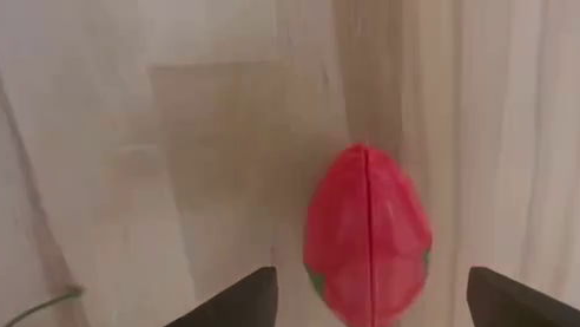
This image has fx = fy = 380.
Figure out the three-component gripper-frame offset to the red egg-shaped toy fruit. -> left 2 mm, up 1 mm, forward 18 mm
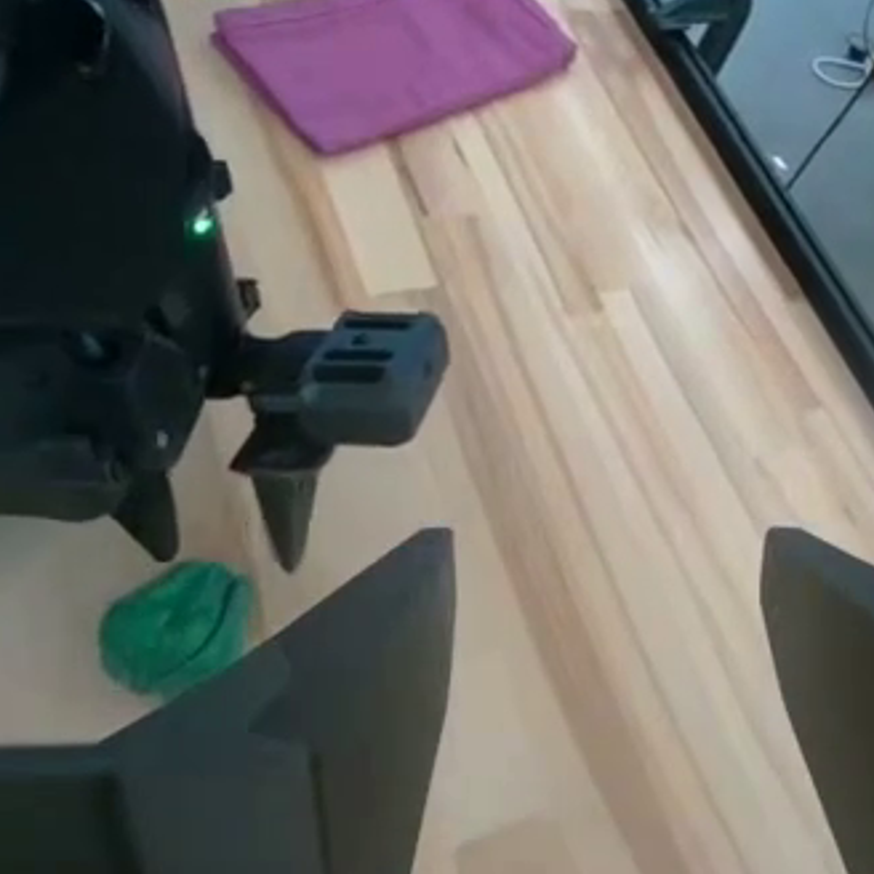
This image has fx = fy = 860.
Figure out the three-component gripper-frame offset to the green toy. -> left 143 mm, down 130 mm, forward 169 mm
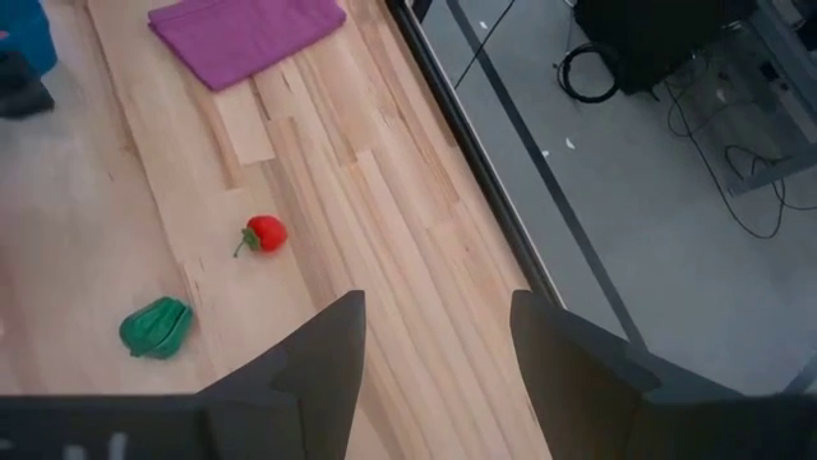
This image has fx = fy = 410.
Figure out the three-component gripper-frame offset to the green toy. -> left 229 mm, down 150 mm, forward 207 mm
